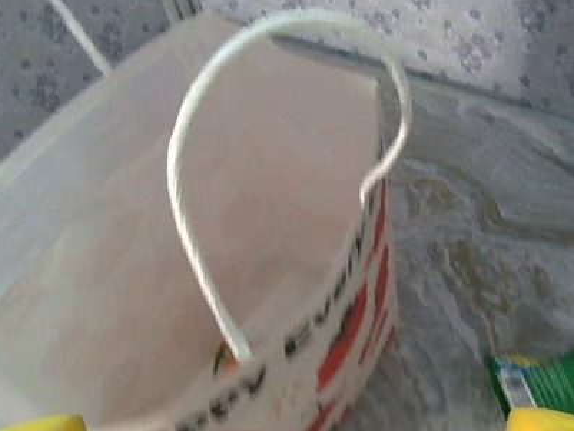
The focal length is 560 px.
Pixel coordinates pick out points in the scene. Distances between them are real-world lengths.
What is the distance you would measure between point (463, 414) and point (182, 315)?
217mm

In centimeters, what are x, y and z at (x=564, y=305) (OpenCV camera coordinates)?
(21.9, 7.1, 43.5)

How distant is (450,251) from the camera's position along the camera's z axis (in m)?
0.49

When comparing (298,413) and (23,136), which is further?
(23,136)

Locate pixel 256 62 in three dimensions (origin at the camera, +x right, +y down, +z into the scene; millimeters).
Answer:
(-15, -78, 286)

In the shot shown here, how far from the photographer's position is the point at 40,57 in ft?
2.26

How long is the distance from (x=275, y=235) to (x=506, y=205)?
21.2cm

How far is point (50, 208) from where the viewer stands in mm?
290

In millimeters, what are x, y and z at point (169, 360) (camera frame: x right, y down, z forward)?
(-88, 109, 418)

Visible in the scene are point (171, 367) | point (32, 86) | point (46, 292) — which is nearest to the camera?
point (46, 292)

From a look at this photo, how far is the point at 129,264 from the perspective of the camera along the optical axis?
351mm

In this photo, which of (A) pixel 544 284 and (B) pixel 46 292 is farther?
(A) pixel 544 284

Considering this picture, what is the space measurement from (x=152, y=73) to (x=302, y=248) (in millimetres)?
214

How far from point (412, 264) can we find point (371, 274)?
0.23m

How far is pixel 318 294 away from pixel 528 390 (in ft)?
0.77

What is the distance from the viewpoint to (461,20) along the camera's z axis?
56.7 centimetres

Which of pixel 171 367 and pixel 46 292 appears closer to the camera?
pixel 46 292

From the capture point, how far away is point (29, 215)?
280mm

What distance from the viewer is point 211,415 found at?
194 millimetres

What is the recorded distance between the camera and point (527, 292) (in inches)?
17.62

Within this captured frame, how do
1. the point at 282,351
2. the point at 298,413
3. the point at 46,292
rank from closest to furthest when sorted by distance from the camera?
the point at 282,351 → the point at 298,413 → the point at 46,292

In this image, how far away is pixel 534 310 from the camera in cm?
43.7

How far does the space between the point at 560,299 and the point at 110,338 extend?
0.34 metres
